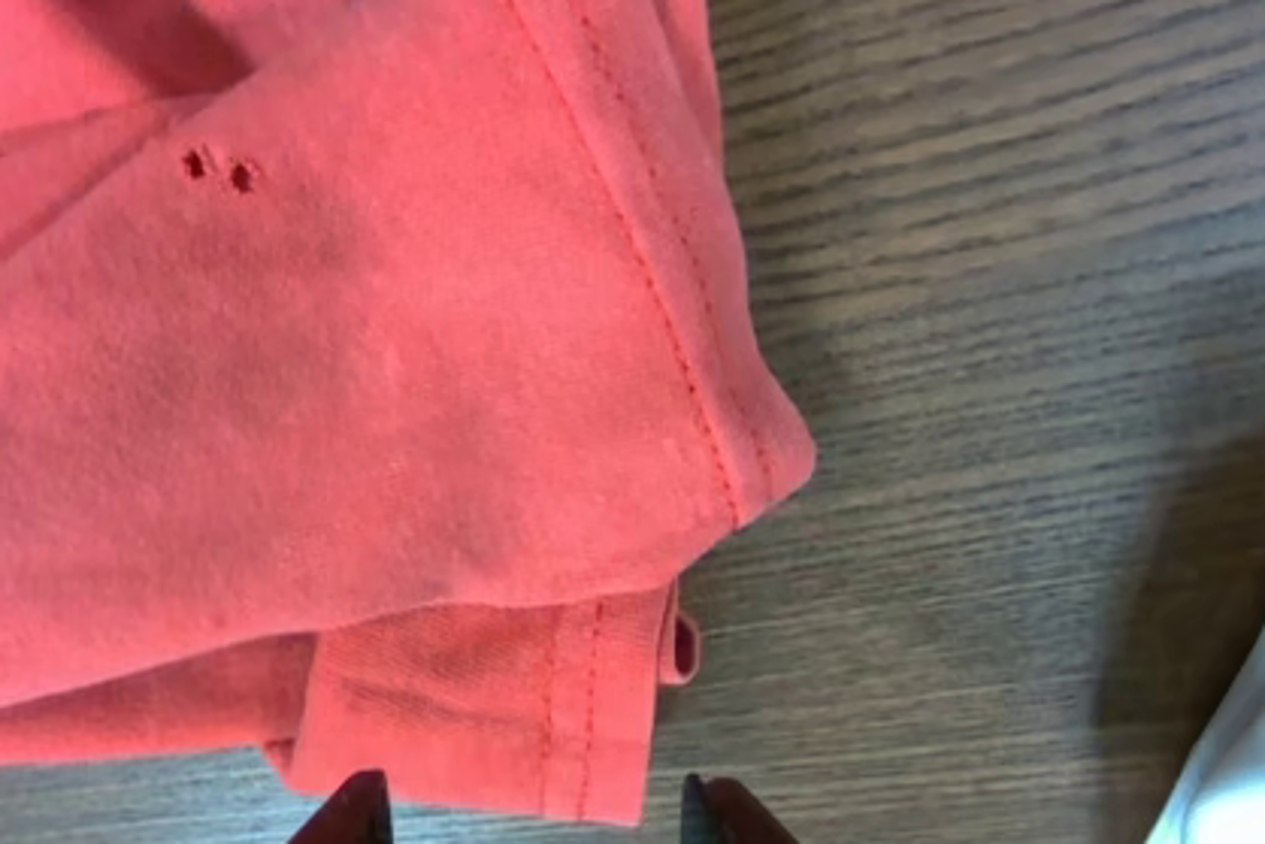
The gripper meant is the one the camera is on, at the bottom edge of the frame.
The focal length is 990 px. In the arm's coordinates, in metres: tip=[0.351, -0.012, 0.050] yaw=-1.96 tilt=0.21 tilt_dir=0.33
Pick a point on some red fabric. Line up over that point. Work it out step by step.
Red fabric: at (128, 458)
Going straight down, the gripper lands at: (602, 639)
Offset right in the image ~ -0.063 m
Offset up in the image ~ 0.024 m
Image right, in the arm's axes = (cos(yaw), sin(yaw)) = (cos(-1.96), sin(-1.96)) = (-0.379, -0.925)
Image up, in the arm's axes = (-sin(yaw), cos(yaw)) = (0.925, -0.379)
Move = offset right * image right + offset up * image up = -0.063 * (-0.379, -0.925) + 0.024 * (0.925, -0.379) = (0.046, 0.049) m
Target = tip + move = (0.351, -0.012) + (0.046, 0.049) = (0.397, 0.037) m
Length of the move = sqrt(0.046**2 + 0.049**2) = 0.067 m
Lined up before the move (within 0.02 m)? 0.067 >= 0.02, so no
